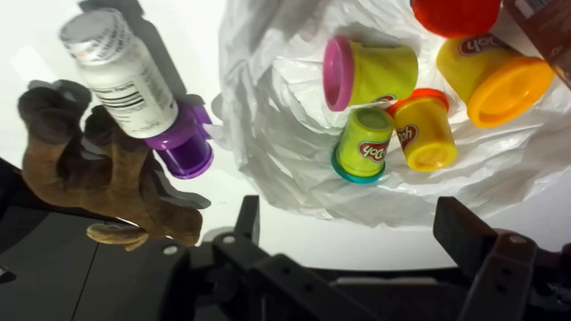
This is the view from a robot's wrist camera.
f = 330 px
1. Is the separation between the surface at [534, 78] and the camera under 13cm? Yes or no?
no
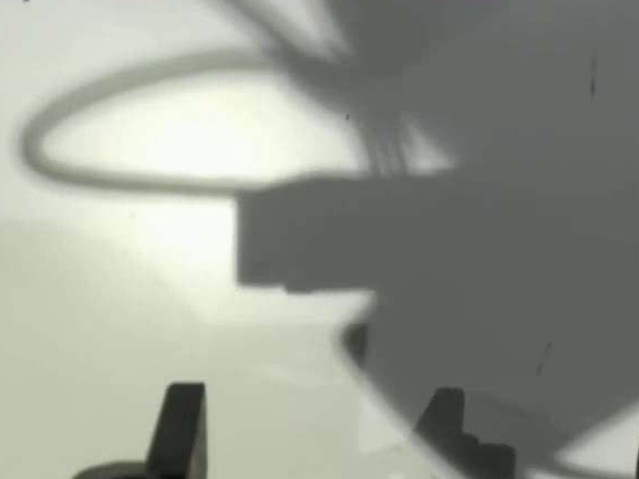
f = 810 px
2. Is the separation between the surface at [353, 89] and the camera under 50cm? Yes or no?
yes
